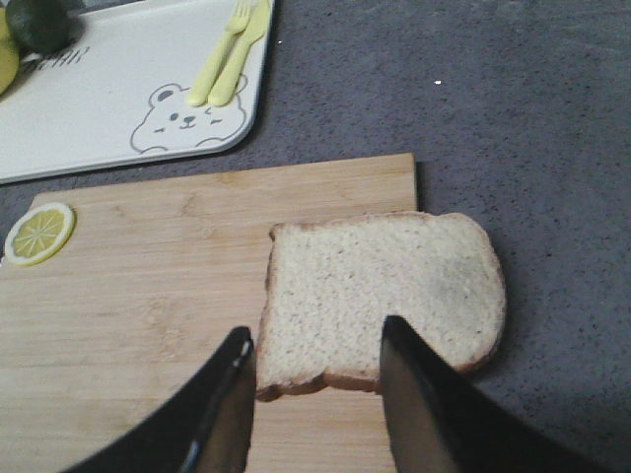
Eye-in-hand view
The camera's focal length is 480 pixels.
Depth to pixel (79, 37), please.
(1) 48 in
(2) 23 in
2
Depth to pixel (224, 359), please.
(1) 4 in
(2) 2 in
1
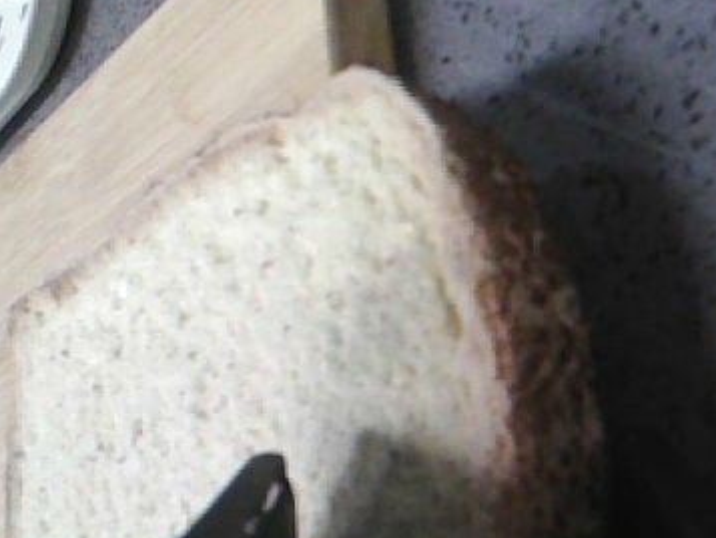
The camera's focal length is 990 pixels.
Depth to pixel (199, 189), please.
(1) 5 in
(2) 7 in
2
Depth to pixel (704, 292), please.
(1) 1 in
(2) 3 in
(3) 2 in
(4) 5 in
4
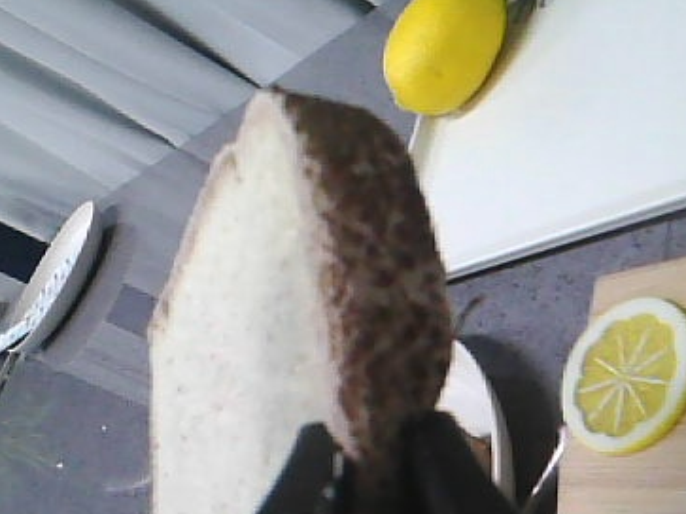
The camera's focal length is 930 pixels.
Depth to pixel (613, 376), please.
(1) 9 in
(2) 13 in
2
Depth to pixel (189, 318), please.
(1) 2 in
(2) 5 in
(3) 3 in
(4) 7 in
4
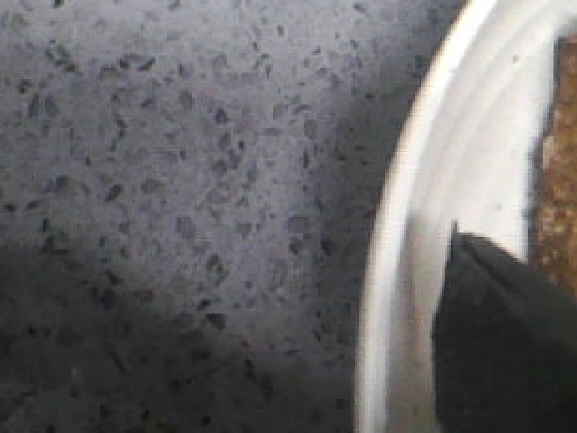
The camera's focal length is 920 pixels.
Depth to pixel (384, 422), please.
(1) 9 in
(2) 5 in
2
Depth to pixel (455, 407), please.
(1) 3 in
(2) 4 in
2
